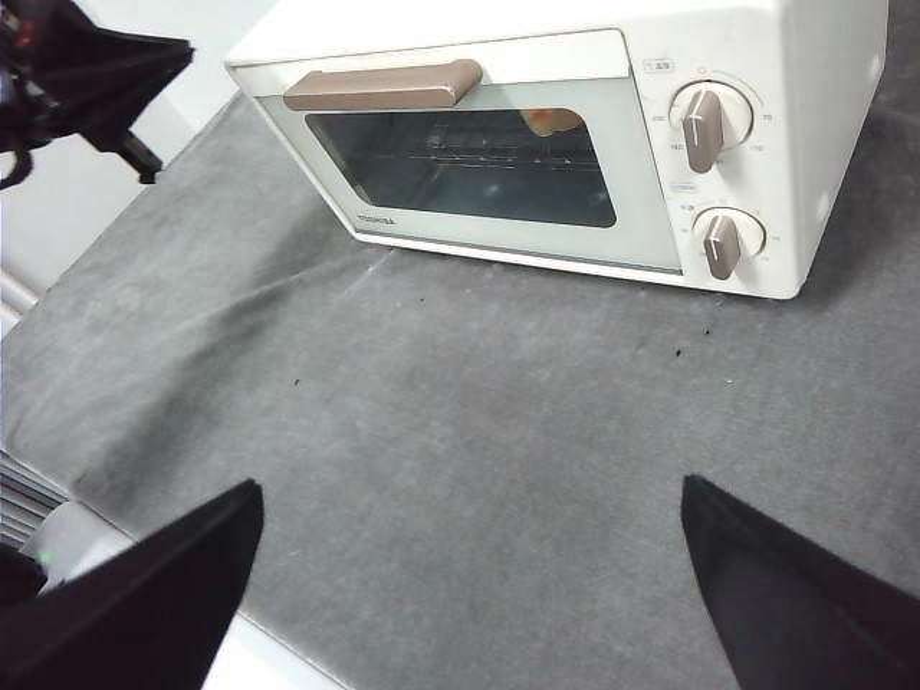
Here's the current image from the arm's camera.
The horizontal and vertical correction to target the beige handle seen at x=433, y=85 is 0.8 inches to the left and 2.9 inches up.
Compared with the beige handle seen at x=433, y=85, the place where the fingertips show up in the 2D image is lower.
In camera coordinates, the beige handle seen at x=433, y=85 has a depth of 13.0 inches.
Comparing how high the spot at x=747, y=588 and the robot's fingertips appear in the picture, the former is lower.
